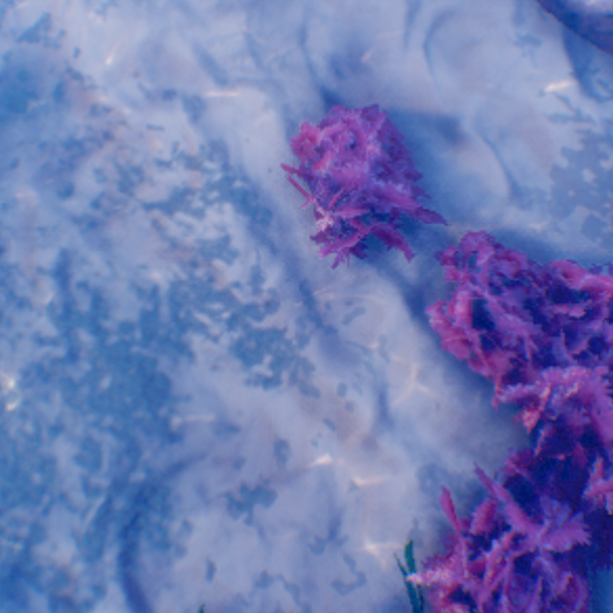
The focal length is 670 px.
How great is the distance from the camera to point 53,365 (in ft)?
20.5

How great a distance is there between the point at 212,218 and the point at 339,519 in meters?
2.97

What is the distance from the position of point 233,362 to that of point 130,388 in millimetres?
962

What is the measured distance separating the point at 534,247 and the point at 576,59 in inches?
92.0

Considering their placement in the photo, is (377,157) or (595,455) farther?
(377,157)

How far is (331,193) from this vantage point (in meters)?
6.29

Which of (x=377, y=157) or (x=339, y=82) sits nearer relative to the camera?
(x=377, y=157)

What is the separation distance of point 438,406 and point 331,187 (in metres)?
2.21

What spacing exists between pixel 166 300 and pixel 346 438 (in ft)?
6.85

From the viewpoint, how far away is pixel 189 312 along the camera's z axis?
6.27 m

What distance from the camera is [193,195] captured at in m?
6.52

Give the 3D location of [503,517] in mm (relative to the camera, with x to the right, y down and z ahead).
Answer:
(1544, 1636, 5451)

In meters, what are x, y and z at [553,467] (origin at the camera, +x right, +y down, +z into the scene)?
(1.95, 1.25, 5.45)

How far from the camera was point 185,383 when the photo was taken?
6.12 m

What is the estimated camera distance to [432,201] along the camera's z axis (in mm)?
6449

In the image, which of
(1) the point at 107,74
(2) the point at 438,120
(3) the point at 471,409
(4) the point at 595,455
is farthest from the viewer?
(1) the point at 107,74

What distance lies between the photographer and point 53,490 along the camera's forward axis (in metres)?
5.94

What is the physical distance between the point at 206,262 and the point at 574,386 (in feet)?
11.2

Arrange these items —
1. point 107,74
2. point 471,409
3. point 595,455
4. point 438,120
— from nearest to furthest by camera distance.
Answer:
point 595,455 < point 471,409 < point 438,120 < point 107,74

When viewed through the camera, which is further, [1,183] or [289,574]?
[1,183]

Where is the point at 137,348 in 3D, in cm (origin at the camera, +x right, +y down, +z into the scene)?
(-157, 36, 623)

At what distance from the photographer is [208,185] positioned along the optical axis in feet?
21.4

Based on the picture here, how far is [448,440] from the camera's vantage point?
5837 mm
